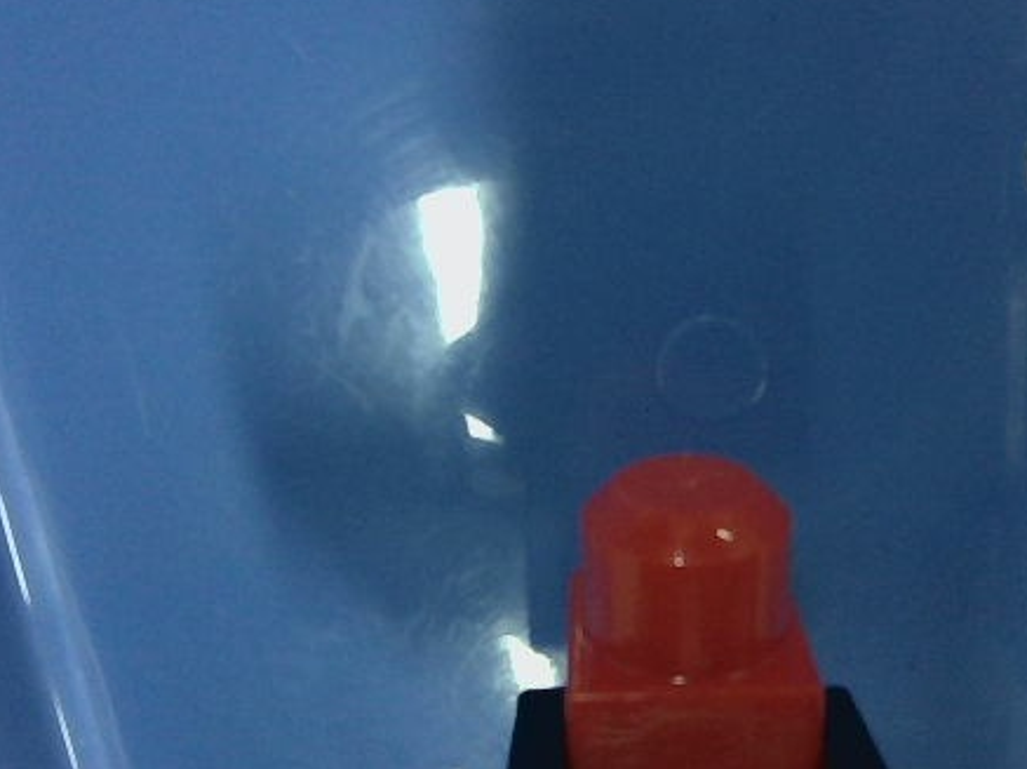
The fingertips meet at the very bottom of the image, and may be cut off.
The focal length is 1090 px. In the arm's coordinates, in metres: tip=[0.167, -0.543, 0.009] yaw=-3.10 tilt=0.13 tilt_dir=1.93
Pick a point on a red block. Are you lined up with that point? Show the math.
Red block: pixel (687, 739)
Where the gripper would land: (673, 706)
Offset right in the image ≈ -0.002 m
Offset up in the image ≈ 0.019 m, ignoring height (the point only appears below the landing spot because of the viewpoint)
Image right, in the arm's axes = (cos(yaw), sin(yaw)) = (cos(-3.10), sin(-3.10)) = (-0.999, -0.042)
Image up, in the arm's axes = (-sin(yaw), cos(yaw)) = (0.042, -0.999)
Move = offset right × image right + offset up × image up = -0.002 × (-0.999, -0.042) + 0.019 × (0.042, -0.999) = (0.003, -0.019) m
Goal = tip + move = (0.167, -0.543) + (0.003, -0.019) = (0.170, -0.562) m
Distance to move = √(0.003² + (-0.019)²) = 0.019 m
Lined up (within 0.02 m)? 0.019 < 0.02, so yes
